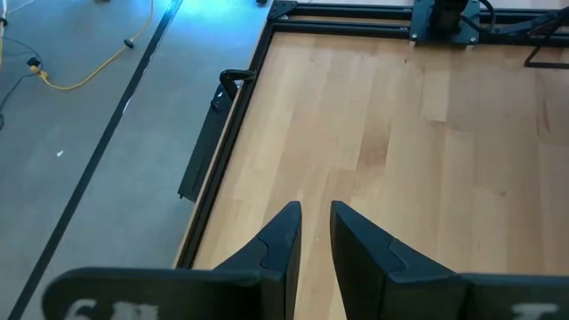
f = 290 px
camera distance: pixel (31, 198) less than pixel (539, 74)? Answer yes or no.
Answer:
no
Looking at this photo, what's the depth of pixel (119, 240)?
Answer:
It's roughly 1.48 meters from the lens.
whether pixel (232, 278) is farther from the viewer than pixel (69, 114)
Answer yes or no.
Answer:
no
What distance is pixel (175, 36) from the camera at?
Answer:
Roughly 2.06 meters from the viewpoint.
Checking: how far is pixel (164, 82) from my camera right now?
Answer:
Looks like 1.90 meters.
